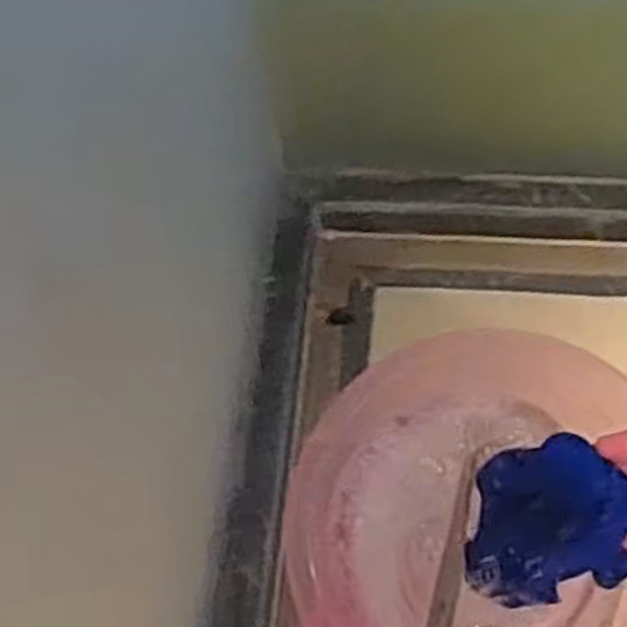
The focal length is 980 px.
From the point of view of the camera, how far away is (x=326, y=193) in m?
1.771

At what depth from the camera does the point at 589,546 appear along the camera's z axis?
0.417m

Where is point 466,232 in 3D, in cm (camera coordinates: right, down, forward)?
(29.2, -15.4, 182.8)

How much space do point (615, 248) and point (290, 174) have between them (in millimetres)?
614

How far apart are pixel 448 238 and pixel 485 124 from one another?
0.223 m

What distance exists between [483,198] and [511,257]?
0.401 ft

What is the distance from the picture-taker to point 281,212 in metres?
1.747

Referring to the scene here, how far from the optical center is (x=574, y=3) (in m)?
1.651

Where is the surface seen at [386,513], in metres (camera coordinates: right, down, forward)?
(0.039, 0.105, 0.514)

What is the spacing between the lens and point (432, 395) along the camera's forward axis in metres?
0.528

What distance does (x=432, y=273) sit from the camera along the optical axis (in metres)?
1.784

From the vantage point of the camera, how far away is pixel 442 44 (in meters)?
1.728

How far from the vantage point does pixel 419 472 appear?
1.708 ft

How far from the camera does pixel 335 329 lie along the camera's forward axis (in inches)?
67.29

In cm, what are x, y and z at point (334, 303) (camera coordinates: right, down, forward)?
(3.9, -1.9, 172.5)

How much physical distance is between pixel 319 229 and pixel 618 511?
139.5 cm
